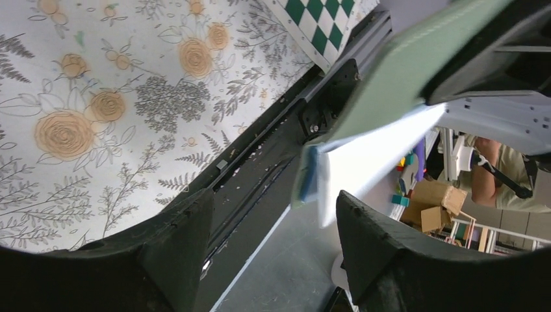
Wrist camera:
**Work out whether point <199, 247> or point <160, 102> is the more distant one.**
point <160, 102>

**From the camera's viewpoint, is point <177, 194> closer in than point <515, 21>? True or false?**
false

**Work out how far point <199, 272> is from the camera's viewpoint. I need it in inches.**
4.8 inches

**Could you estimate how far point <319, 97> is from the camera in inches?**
18.7 inches

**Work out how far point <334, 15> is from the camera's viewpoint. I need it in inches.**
19.3 inches

